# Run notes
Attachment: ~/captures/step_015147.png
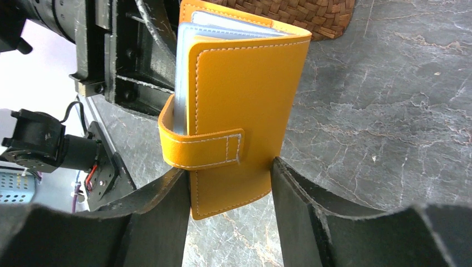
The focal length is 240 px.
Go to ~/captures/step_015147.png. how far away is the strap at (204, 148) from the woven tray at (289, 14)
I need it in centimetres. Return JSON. {"answer_cm": 17.0}
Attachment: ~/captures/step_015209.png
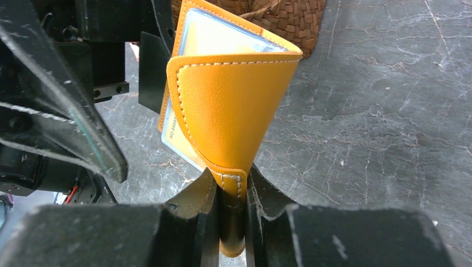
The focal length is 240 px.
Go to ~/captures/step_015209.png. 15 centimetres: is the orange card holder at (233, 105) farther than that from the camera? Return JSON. {"answer": false}
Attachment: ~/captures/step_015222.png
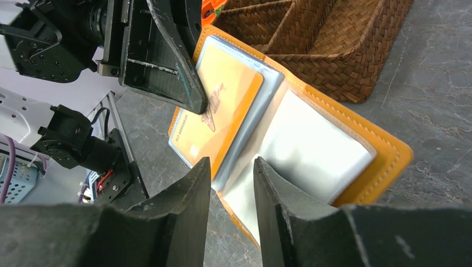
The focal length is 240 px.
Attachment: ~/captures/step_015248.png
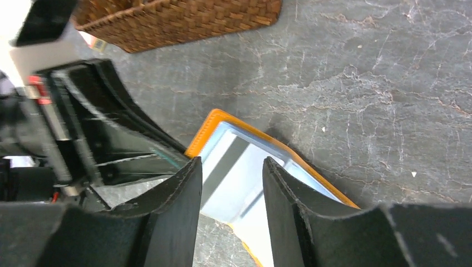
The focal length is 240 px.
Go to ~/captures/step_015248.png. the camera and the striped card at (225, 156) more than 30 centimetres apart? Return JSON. {"answer": false}
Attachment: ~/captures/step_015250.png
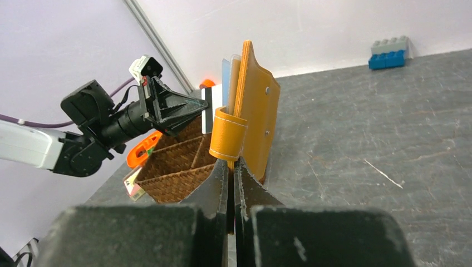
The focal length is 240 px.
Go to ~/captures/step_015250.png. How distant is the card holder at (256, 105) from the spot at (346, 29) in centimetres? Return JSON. {"answer_cm": 53.6}
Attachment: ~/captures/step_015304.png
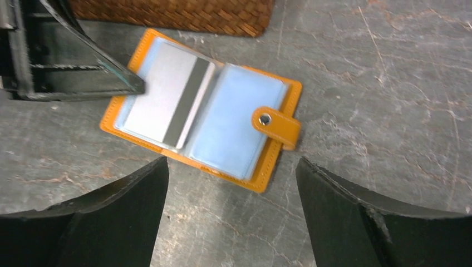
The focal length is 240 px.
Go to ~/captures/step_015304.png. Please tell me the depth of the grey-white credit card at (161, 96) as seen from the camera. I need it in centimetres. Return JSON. {"answer_cm": 21.5}
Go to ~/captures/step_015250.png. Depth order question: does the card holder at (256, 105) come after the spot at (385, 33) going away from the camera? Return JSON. {"answer": false}
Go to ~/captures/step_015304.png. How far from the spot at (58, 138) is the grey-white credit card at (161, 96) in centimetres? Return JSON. {"answer_cm": 13.1}
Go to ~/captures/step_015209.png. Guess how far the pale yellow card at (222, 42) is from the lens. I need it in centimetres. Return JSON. {"answer_cm": 12.4}
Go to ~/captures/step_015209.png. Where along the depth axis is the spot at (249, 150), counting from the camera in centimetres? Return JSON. {"answer_cm": 9.8}
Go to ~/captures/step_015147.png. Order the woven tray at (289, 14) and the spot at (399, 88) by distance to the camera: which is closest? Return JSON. {"answer": "spot at (399, 88)"}
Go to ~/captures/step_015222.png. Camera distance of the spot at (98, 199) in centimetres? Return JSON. {"answer_cm": 46.2}
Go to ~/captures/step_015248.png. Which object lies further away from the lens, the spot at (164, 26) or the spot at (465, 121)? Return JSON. {"answer": "spot at (164, 26)"}
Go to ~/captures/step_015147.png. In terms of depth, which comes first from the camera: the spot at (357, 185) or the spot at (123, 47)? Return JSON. {"answer": "spot at (123, 47)"}
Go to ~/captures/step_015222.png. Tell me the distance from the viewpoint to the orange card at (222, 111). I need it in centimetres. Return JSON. {"answer_cm": 16.1}
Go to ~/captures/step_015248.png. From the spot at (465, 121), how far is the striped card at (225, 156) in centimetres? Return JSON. {"answer_cm": 17.1}
